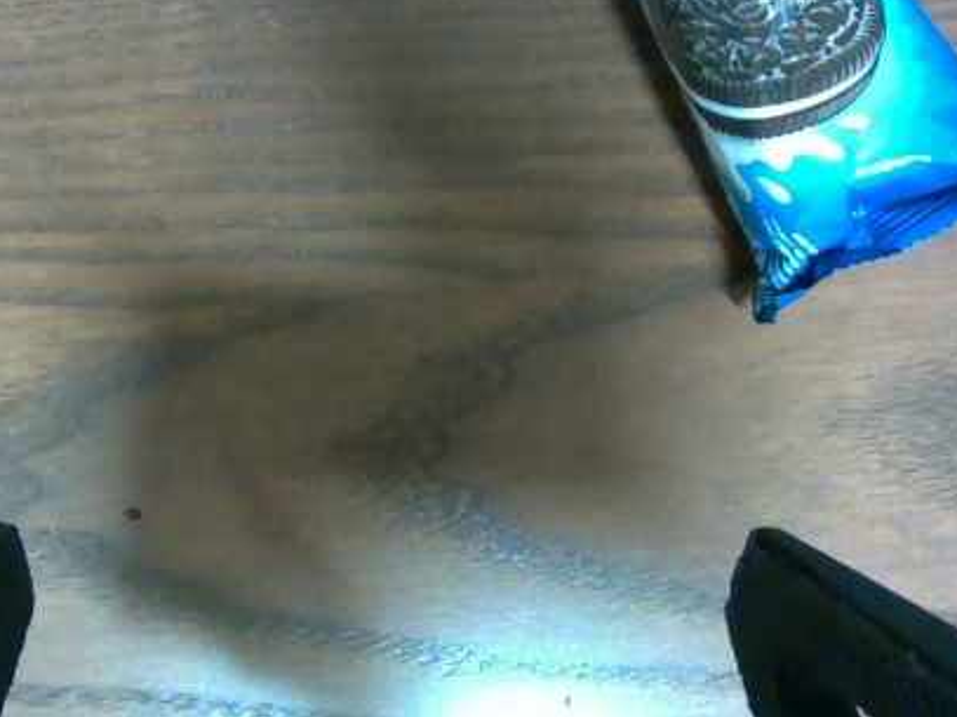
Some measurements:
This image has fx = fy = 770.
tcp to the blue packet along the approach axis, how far 5.5cm.
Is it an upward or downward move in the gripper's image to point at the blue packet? Up.
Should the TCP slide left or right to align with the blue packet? Right.
